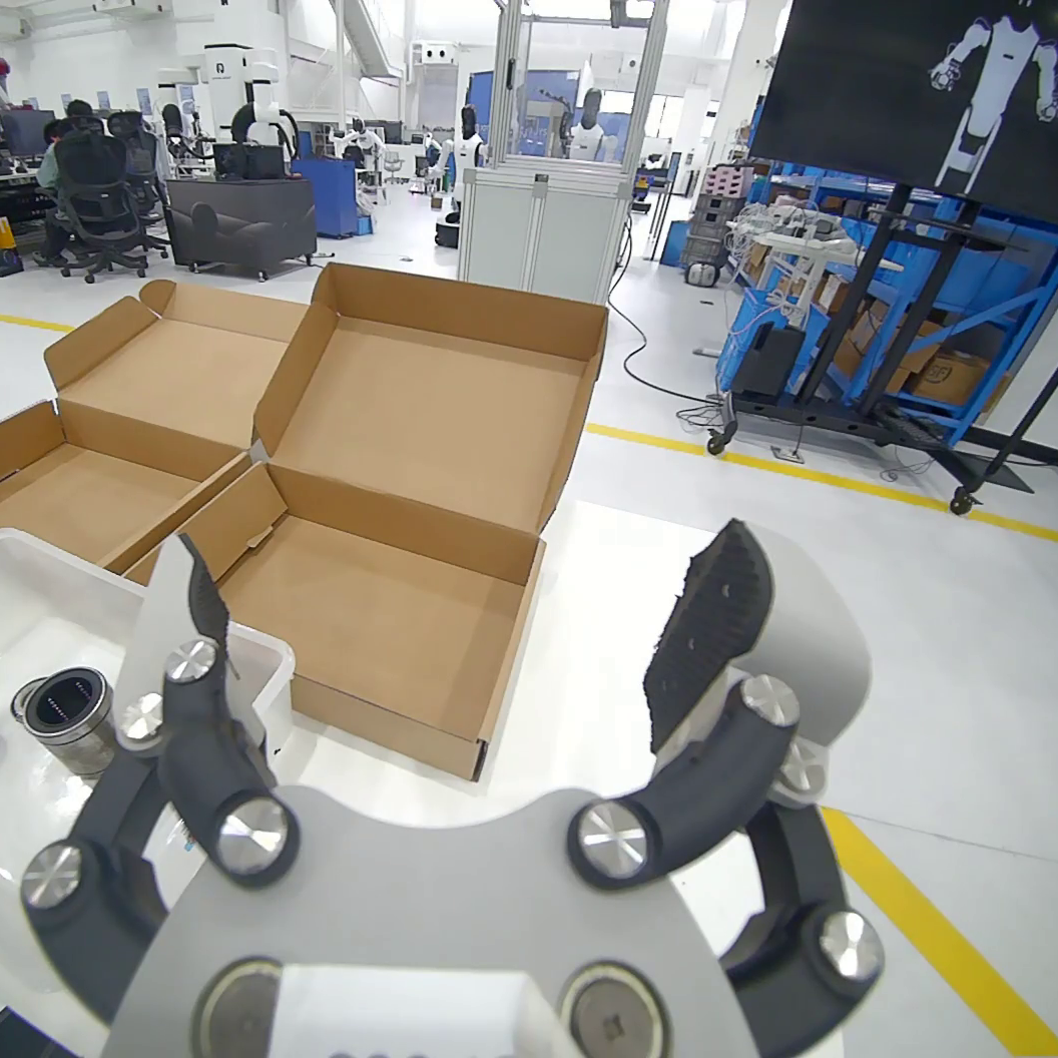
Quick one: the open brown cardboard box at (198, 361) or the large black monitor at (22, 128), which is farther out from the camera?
The large black monitor.
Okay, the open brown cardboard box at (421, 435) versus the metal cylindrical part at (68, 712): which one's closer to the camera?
The metal cylindrical part.
